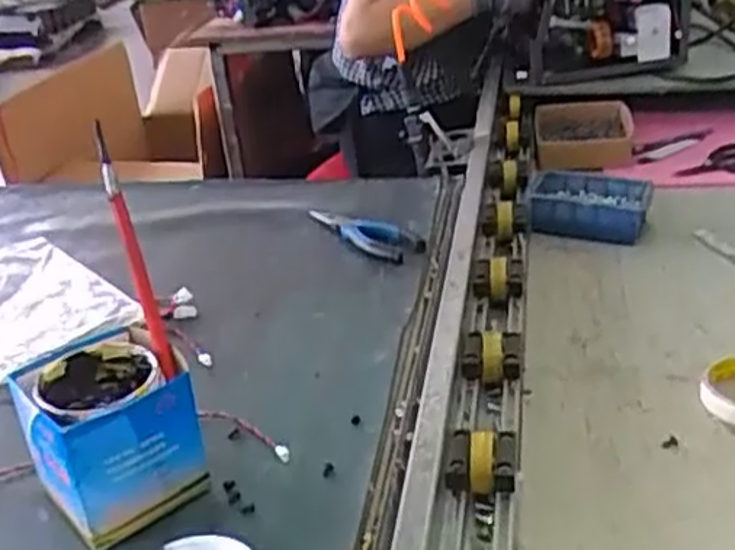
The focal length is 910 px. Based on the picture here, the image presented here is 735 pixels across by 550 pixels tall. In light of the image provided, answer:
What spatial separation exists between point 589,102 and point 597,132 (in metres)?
0.062

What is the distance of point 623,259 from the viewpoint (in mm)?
1052

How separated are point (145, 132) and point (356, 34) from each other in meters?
1.293

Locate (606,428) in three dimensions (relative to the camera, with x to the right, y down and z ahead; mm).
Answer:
(208, 134, 796)

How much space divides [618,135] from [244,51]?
0.919 m

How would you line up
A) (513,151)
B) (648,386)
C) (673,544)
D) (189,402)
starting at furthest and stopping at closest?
1. (513,151)
2. (648,386)
3. (673,544)
4. (189,402)

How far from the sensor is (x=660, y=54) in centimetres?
148.0

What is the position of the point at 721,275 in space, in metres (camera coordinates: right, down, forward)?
(0.389, 0.000, 0.997)

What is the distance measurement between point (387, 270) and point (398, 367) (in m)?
0.169

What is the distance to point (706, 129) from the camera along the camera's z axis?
54.19 inches

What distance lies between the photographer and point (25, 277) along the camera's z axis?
0.973 meters

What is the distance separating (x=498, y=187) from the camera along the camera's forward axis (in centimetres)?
118.4

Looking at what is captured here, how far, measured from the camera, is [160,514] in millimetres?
636

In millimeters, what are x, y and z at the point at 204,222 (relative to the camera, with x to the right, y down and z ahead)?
(-192, -62, 1067)

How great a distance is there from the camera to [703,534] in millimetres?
685

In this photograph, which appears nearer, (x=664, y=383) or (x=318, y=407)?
(x=318, y=407)

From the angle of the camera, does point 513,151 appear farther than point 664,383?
Yes

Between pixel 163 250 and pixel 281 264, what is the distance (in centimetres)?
15.5

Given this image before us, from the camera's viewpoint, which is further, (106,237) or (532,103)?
(532,103)

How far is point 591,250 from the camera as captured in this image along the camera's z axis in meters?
1.070

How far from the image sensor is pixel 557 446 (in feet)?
2.562

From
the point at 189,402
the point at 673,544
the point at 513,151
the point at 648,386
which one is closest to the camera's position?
the point at 189,402

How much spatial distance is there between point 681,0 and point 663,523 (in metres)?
1.039
